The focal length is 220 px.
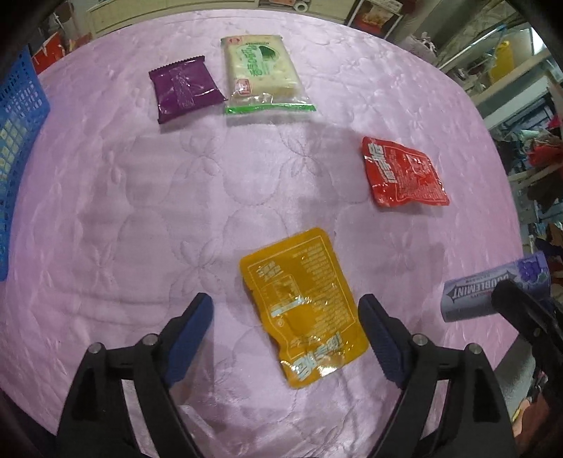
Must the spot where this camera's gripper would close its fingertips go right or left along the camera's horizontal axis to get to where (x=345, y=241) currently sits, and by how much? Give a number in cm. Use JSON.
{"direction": "right", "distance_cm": 3.9}

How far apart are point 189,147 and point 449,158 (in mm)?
267

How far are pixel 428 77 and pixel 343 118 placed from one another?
0.922 ft

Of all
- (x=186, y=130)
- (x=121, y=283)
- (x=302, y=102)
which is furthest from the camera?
(x=302, y=102)

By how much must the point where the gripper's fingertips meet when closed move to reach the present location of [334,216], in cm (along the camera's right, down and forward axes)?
(3.2, -4.8, 0.5)

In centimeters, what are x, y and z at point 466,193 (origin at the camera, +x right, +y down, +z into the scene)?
(21.3, -5.1, 18.2)

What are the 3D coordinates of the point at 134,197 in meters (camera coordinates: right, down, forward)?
(-0.094, -0.025, 0.111)

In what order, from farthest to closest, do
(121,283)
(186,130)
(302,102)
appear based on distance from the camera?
(302,102), (186,130), (121,283)

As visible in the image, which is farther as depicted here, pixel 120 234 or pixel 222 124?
pixel 222 124

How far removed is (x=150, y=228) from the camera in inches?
4.33

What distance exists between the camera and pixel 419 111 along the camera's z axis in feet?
0.63

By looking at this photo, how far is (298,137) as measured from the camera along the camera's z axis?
0.468 feet

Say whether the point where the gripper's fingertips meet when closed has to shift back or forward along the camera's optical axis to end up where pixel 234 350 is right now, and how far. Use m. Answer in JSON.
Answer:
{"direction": "back", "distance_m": 0.023}

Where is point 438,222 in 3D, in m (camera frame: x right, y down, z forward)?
(0.140, -0.013, 0.159)

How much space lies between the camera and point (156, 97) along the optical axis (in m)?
0.12

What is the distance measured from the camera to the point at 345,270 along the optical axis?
0.13 m

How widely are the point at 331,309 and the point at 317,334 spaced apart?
0.053ft

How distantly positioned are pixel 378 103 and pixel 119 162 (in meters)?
0.23

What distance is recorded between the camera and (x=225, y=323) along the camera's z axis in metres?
0.11

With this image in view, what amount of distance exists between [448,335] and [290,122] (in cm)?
23.0

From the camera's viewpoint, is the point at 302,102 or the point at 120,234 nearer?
the point at 120,234

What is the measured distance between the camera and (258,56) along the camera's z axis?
13.9 cm

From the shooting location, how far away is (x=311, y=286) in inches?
4.57

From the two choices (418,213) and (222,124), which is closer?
(222,124)

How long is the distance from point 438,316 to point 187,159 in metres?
0.23

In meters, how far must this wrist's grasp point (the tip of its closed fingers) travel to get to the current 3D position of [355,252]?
0.05

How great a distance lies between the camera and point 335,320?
116 millimetres
